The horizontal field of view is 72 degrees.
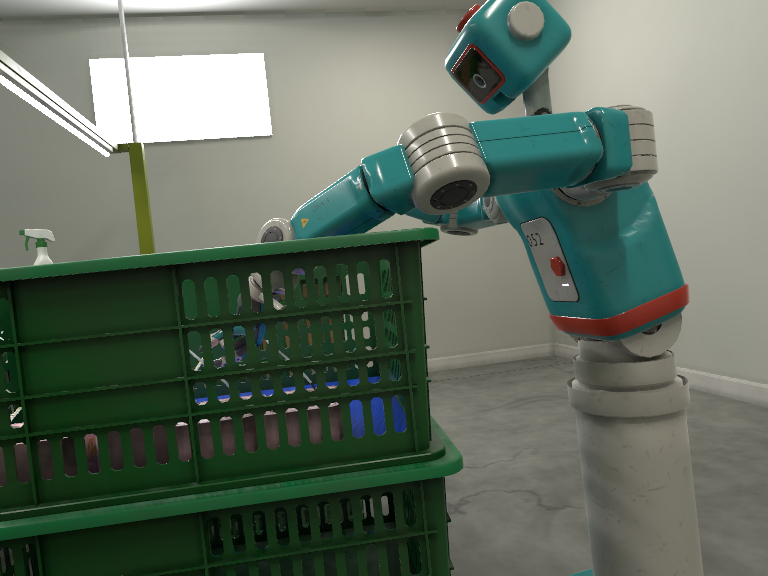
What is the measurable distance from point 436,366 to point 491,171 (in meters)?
3.62

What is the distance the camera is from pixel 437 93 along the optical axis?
4.09 m

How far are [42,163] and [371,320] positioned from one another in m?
3.69

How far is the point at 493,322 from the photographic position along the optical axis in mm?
4141

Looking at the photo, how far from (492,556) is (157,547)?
1.06m

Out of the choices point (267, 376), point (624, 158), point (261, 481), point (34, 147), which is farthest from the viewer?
point (34, 147)

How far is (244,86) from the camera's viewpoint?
3831mm

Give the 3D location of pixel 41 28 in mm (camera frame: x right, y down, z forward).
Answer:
(-2386, -1808, 3650)

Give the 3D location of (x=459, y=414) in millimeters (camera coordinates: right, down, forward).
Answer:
(391, 656, 2716)

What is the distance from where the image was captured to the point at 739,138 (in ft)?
7.54

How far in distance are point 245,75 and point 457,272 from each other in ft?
7.07

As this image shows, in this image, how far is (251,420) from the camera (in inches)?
20.43

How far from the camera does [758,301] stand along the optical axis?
229.2cm

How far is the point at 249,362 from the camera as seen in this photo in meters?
0.50

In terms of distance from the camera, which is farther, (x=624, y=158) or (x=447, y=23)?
(x=447, y=23)

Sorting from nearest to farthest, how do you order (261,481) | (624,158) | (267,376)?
(261,481), (624,158), (267,376)

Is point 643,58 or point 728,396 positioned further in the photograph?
point 643,58

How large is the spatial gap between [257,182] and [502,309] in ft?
6.96

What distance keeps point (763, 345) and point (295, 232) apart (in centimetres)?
247.1

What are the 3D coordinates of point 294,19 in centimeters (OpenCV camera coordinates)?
(-67.0, -200.9, 392.1)

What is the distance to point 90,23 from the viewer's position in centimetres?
370.0

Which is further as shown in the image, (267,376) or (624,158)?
(267,376)

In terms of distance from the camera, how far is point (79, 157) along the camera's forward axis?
3.68 m
